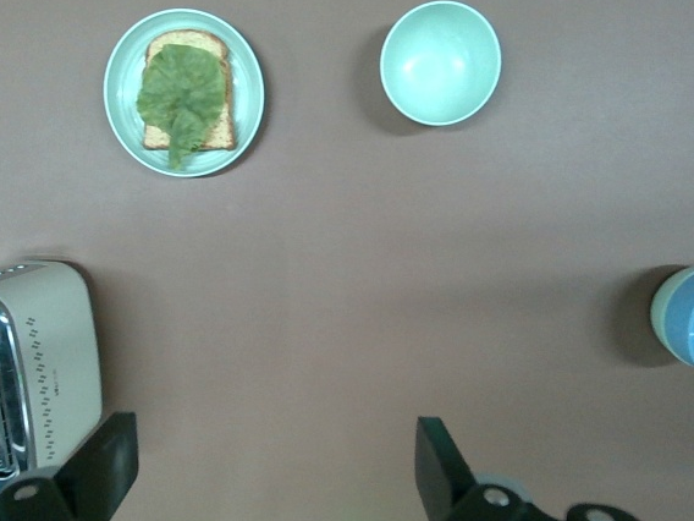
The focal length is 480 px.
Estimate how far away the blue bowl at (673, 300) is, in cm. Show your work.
Real span ≈ 9.8 cm
Edge pixels: (672, 275), (672, 354)
Apparent span = 354 - 275 = 79 px
Distance = focal length · real span / apparent span = 480 · 9.8 / 79 = 59.5 cm
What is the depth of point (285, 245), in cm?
63.0
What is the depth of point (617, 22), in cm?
56.7
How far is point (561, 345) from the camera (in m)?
0.636
